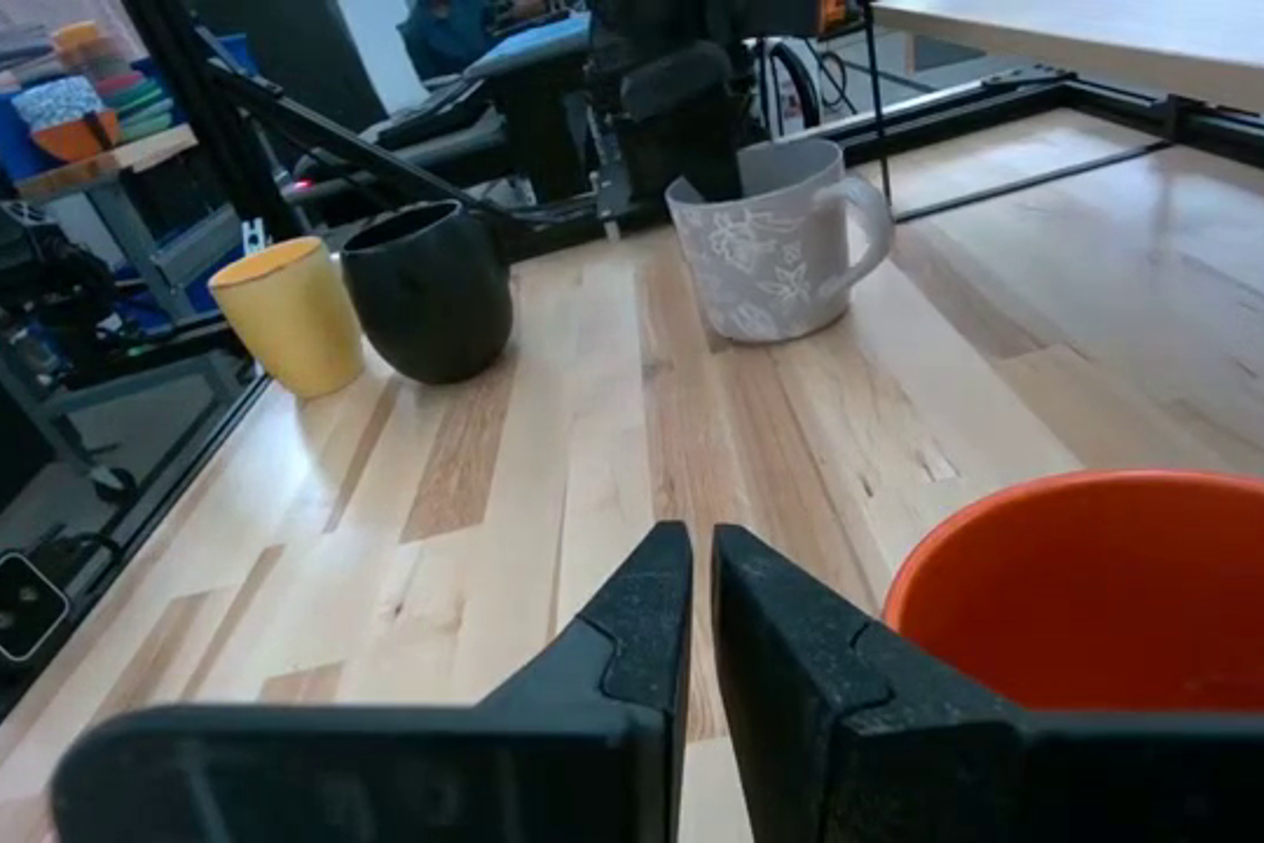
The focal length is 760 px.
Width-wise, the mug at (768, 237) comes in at 4.5 inches.
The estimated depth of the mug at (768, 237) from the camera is 16.6 inches.
